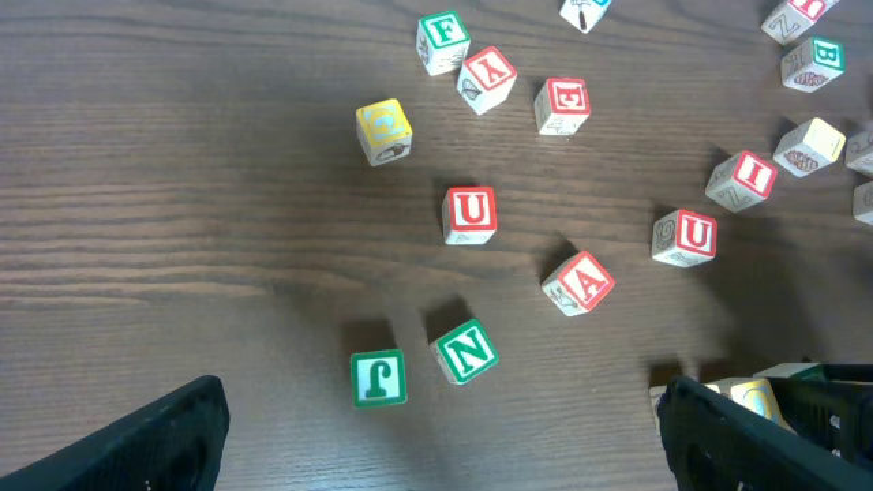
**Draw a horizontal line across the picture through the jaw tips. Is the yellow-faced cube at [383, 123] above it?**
Yes.

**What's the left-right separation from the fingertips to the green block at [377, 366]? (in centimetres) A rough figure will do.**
Left by 4 cm.

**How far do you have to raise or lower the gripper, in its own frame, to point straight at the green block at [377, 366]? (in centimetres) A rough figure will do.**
Down by 10 cm.

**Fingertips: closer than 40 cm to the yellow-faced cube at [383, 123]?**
Yes.

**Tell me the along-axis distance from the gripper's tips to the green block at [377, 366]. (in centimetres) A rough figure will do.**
13 cm.

